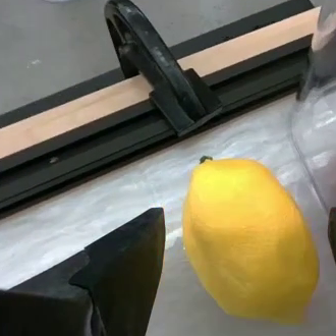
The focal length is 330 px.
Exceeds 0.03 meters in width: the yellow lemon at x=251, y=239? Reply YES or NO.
YES
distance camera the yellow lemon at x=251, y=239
0.109 meters
